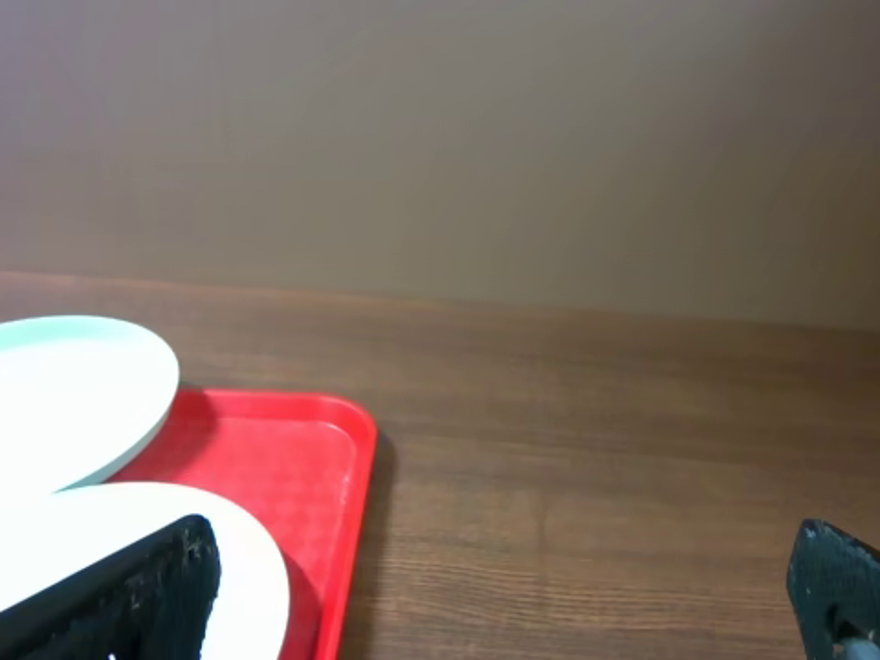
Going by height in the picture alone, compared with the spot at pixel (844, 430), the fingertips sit lower.
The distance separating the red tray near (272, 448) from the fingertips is 33.2 cm.
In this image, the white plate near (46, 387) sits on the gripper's left.
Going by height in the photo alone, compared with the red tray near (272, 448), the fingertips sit lower.
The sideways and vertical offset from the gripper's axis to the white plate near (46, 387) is 31.3 cm to the left and 13.2 cm down.
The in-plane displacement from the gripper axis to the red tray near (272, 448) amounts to 15.3 cm to the left and 16.1 cm down.
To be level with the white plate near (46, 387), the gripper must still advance 27.3 cm.
